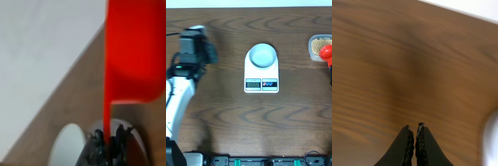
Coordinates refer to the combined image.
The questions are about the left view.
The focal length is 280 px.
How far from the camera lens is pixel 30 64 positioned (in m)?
0.697

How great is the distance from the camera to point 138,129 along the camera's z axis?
387 millimetres

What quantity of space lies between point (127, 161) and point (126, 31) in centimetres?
4.5

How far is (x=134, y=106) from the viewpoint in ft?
1.345

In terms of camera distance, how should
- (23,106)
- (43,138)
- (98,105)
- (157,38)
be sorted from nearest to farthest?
(157,38)
(98,105)
(43,138)
(23,106)

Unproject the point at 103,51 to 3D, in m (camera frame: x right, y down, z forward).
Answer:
(0.042, -0.063, 0.557)

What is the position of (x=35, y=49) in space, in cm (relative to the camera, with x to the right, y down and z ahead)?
(-10.8, -7.9, 65.3)

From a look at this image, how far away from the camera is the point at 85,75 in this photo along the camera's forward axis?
0.610 m

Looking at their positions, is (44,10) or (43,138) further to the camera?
(43,138)

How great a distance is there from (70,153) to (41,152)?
0.331 meters

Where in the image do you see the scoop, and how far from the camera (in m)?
(137, 41), 0.098 m

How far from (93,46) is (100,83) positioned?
0.379ft

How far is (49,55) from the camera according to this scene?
669 millimetres

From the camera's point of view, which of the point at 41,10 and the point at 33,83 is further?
the point at 33,83

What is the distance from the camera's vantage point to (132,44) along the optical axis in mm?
98

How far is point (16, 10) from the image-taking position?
1.852 feet

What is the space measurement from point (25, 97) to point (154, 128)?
1.684ft

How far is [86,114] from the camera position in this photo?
0.552 metres
